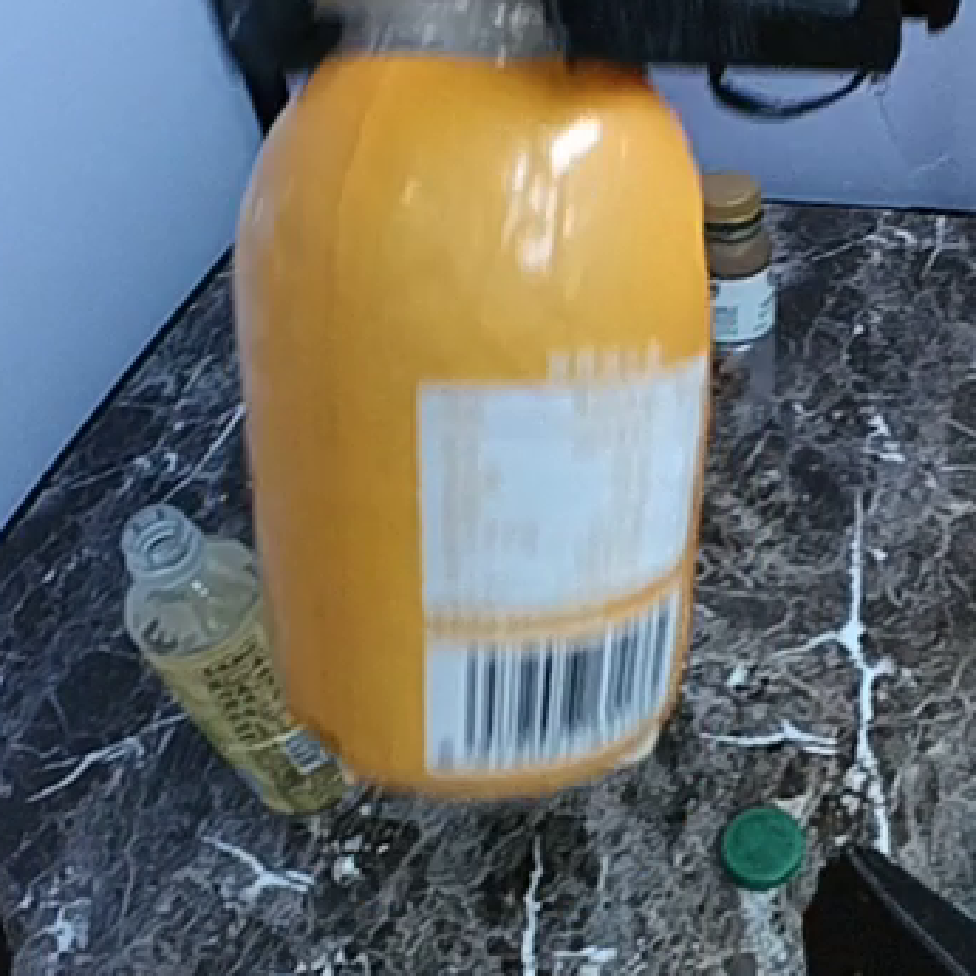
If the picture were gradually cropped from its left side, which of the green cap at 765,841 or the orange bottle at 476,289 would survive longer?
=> The green cap
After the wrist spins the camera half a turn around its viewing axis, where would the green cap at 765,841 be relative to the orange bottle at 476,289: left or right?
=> Left
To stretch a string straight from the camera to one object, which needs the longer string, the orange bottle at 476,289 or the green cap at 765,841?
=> The green cap
